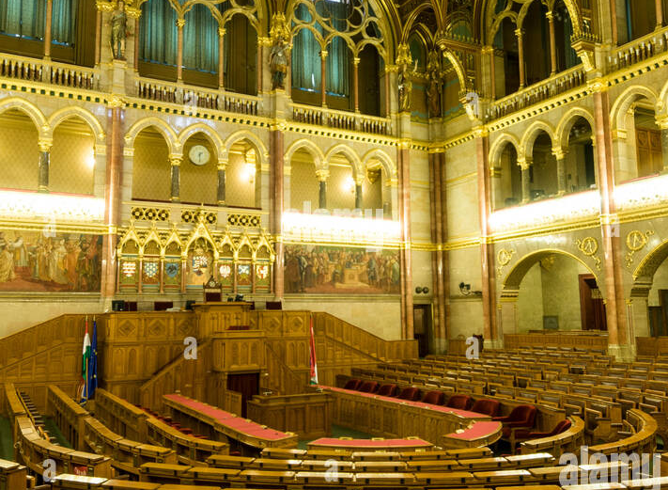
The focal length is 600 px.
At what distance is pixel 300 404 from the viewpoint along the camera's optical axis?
1288cm

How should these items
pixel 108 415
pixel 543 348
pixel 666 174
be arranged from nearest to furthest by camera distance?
pixel 108 415, pixel 666 174, pixel 543 348

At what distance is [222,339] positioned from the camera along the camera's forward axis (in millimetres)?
14745

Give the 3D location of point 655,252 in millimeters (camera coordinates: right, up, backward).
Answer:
(8532, -225, -15870)

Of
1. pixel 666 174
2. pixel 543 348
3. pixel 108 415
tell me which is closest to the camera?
pixel 108 415

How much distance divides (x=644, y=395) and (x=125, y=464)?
26.3ft

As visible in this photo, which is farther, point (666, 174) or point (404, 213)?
point (404, 213)

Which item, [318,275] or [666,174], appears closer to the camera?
[666,174]

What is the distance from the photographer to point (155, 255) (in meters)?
17.9

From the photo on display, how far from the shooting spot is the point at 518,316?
23676 millimetres

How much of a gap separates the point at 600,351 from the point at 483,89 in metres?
9.97

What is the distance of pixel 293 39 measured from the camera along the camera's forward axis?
2217 centimetres

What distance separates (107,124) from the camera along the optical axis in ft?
58.6

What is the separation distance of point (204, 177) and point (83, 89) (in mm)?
4850

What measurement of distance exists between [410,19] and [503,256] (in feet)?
31.6

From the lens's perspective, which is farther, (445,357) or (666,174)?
(445,357)

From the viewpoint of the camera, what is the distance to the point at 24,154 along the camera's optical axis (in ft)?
60.6

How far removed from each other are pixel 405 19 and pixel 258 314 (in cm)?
1333

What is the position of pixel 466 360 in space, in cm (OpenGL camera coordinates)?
(387, -341, -1732)

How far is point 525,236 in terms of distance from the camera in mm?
19562

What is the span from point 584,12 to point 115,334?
15699 millimetres

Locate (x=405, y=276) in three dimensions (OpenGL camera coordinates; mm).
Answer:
(2586, -1157, -21585)

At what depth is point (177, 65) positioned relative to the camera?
2003 cm
